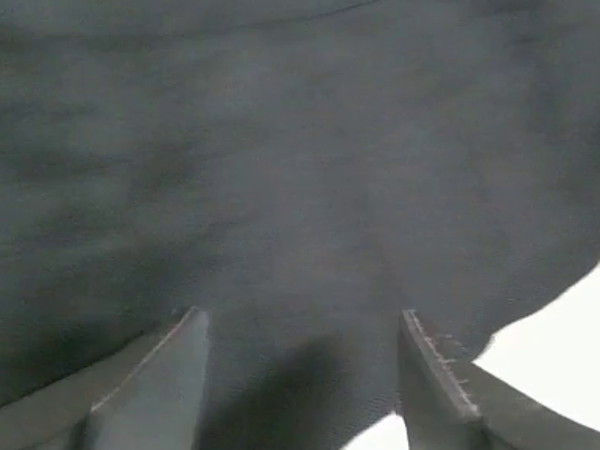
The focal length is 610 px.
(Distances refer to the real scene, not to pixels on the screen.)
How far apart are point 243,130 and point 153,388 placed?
3.69 inches

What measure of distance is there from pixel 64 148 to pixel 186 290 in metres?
0.049

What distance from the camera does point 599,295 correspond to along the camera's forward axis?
33.4 centimetres

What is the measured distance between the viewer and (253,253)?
7.20 inches

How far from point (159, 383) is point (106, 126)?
0.247 ft

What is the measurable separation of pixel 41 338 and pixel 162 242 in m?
0.039

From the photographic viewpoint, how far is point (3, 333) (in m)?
0.143

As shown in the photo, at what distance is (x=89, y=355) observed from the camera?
0.155 metres

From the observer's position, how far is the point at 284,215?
0.187 metres

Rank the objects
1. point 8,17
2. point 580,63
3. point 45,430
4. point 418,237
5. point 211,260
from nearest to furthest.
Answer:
1. point 45,430
2. point 8,17
3. point 211,260
4. point 418,237
5. point 580,63

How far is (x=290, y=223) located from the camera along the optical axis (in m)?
0.189

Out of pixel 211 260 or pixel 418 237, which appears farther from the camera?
pixel 418 237

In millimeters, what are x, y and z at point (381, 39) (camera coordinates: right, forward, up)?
(27, 209, 62)

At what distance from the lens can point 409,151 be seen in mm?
213

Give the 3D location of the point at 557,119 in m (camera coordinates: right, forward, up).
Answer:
(0.114, 0.268, 0.047)

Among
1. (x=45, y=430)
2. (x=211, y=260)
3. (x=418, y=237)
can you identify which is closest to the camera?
(x=45, y=430)

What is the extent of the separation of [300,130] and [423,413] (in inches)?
4.24

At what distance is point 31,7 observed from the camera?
5.73 inches

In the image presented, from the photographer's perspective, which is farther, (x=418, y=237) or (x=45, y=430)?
(x=418, y=237)

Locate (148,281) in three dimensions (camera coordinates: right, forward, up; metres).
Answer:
(-0.041, 0.166, -0.015)

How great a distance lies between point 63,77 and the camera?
0.150 metres

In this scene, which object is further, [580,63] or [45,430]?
[580,63]
